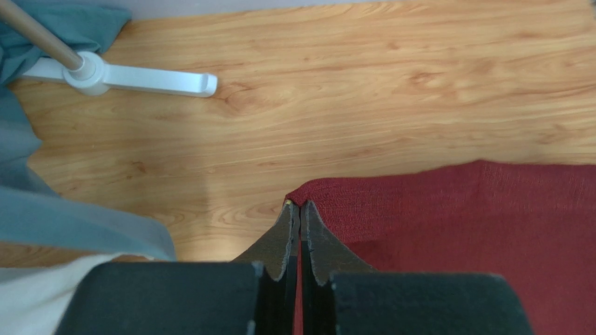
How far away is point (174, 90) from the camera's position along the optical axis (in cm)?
43.9

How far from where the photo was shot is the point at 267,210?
437mm

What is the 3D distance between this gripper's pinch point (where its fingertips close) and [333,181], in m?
0.30

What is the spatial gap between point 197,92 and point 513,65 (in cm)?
52.6

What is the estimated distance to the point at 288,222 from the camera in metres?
0.11

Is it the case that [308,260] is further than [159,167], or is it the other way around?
[159,167]

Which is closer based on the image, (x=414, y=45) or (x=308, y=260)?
(x=308, y=260)

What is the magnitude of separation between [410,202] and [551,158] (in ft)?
0.84

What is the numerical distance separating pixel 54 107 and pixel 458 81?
0.63m

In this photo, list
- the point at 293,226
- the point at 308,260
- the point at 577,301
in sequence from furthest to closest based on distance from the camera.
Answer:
1. the point at 577,301
2. the point at 293,226
3. the point at 308,260

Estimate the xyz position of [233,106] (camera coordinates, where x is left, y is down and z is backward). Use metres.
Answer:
(0.106, -0.097, -0.462)

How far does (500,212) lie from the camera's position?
0.45 m

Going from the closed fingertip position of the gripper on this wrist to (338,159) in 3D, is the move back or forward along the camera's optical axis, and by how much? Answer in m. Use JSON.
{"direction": "forward", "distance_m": 0.310}

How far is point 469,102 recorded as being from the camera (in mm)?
495

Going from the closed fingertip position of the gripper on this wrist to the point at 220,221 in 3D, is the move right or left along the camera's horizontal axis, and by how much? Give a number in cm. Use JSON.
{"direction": "left", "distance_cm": 11.6}

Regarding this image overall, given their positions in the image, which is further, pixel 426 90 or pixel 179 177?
pixel 426 90

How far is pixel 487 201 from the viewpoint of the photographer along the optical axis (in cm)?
45.5

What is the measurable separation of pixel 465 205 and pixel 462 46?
27.3 centimetres

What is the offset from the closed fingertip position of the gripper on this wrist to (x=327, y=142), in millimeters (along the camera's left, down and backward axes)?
(-39, -61, -313)

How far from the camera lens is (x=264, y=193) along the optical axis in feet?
1.45

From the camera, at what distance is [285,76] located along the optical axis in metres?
0.48

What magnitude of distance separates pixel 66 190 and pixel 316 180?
0.35 metres

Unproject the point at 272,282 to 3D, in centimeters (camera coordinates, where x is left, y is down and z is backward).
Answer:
(0.4, 1.5, -4.0)

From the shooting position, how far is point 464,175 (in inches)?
18.25

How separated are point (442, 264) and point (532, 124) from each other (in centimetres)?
28.5

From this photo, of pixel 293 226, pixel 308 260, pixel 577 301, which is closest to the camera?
pixel 308 260

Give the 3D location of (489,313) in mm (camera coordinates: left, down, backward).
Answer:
(-19, 14, -30)
